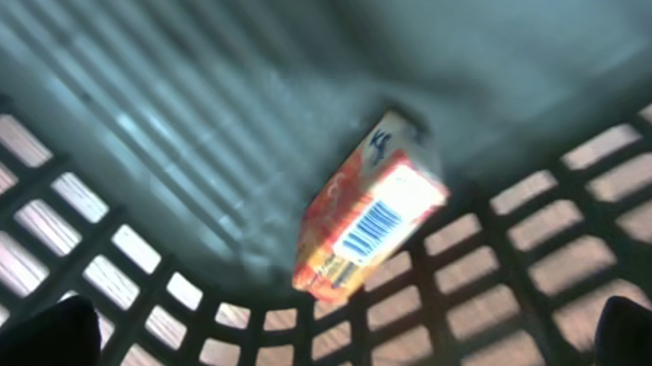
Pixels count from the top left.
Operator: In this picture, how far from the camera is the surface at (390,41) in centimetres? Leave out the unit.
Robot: 20.9
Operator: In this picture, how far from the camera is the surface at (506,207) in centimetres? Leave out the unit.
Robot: 20.8
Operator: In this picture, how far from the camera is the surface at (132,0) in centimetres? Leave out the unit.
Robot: 20.7
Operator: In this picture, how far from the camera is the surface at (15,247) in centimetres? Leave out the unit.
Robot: 18.9
